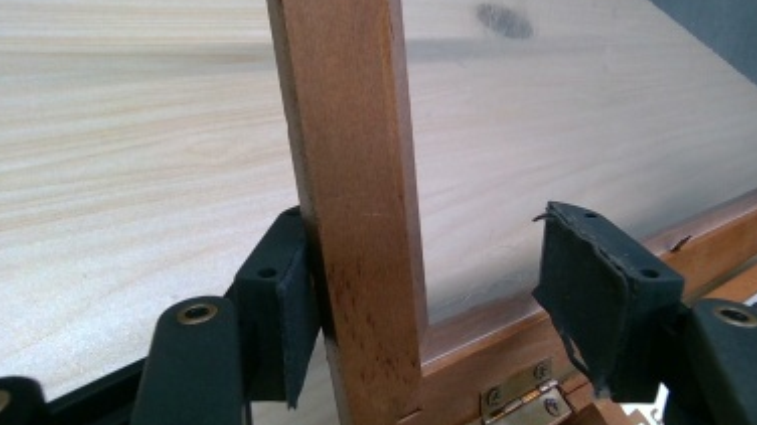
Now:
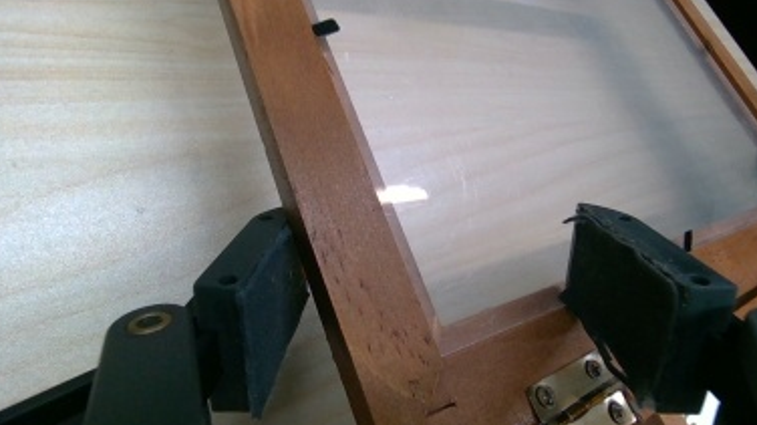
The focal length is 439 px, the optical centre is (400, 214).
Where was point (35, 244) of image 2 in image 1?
[101, 332]
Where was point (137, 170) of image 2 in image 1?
[171, 266]
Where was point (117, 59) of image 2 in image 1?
[152, 186]
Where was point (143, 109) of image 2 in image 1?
[173, 220]
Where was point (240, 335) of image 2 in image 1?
on the gripper
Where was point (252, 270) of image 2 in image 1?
on the gripper
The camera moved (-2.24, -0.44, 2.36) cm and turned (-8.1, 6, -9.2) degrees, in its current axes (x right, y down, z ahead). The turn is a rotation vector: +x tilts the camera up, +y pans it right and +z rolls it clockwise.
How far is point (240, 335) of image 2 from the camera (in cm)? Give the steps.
In image 1: it moves with the camera, so can't triangulate
Depth ~ 6.4 cm
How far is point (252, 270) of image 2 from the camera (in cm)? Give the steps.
In image 1: it moves with the camera, so can't triangulate
Depth ~ 6.7 cm
